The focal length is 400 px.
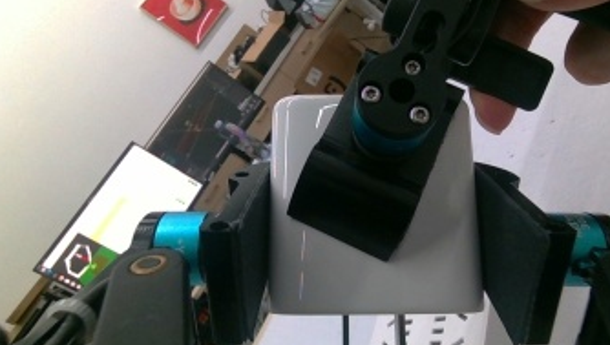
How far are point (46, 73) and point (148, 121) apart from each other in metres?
0.61

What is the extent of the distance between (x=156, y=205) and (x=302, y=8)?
1384 millimetres

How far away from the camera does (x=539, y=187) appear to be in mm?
225

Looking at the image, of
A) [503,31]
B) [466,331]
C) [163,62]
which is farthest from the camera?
[163,62]

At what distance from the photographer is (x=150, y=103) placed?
8.620ft

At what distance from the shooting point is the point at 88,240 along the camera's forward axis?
1.64 meters

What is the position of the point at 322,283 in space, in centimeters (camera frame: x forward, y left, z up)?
(7.8, -0.4, -2.2)

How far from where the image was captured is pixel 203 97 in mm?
1877

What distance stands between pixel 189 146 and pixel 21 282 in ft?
4.50

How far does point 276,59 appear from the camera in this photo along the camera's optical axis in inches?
116.20

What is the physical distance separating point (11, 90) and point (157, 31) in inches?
35.28

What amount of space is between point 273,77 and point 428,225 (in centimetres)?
281.0

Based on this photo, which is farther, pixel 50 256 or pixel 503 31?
pixel 50 256

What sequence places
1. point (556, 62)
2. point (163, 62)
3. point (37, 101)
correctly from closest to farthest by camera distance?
point (556, 62) → point (37, 101) → point (163, 62)

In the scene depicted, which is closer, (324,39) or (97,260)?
(97,260)

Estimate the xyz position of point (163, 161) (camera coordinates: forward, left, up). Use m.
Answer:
(1.761, 0.606, 0.045)

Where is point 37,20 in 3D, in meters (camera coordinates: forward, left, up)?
(2.498, 1.577, 0.895)

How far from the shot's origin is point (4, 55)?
242.4 cm

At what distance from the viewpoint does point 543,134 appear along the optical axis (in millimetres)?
250

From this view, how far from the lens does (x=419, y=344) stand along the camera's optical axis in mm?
195

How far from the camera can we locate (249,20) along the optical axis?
2.91 m

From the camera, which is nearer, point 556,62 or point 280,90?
point 556,62

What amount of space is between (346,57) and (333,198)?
2731 mm
